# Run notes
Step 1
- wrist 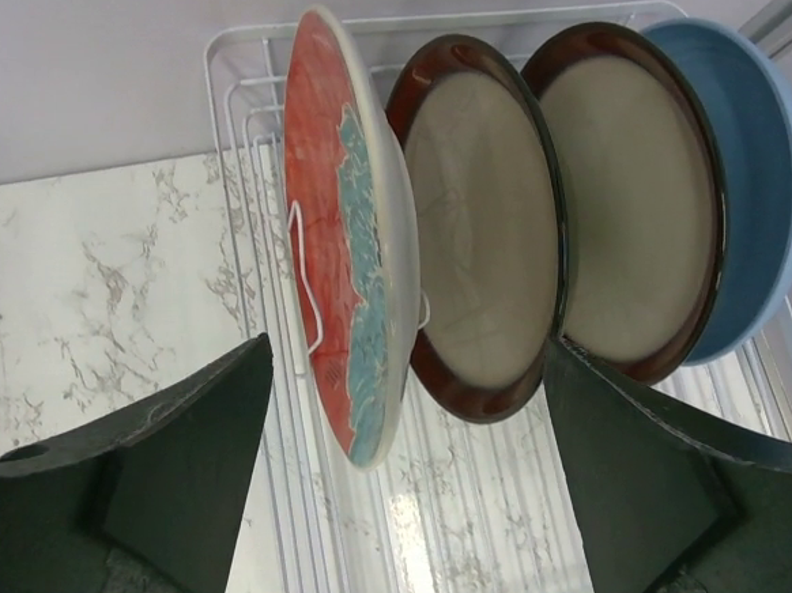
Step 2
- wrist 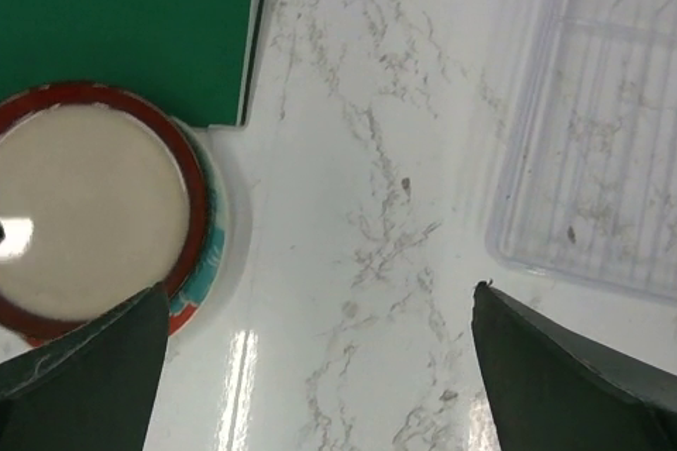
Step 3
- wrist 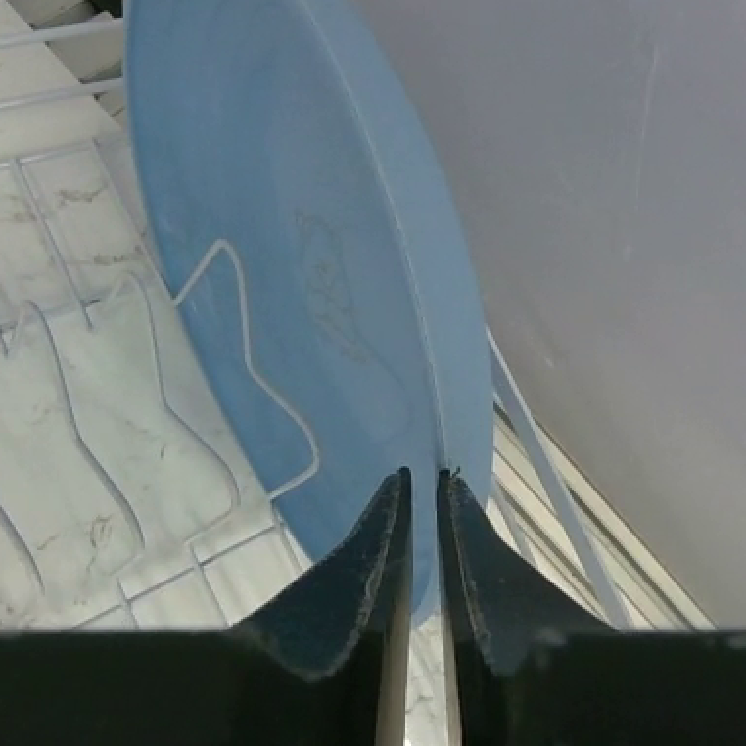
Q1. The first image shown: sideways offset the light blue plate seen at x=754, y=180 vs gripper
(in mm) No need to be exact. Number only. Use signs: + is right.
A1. +159

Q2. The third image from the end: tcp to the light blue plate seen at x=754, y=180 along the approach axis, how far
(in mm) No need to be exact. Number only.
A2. 108

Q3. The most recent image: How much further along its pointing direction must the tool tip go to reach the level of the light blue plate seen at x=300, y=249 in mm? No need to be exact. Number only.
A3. 107

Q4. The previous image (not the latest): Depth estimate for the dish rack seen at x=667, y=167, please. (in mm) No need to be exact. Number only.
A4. 410

